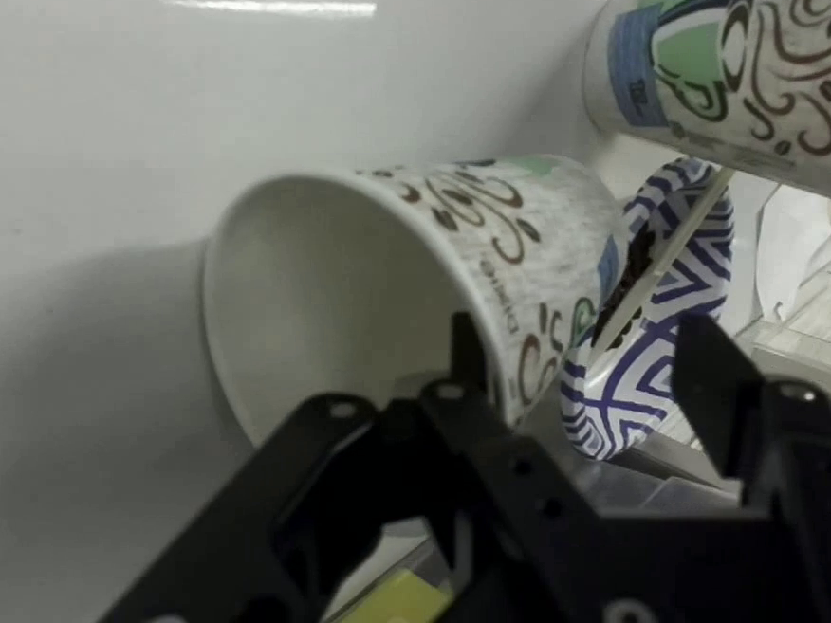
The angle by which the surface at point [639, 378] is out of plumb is 28°.
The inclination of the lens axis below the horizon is 39°.
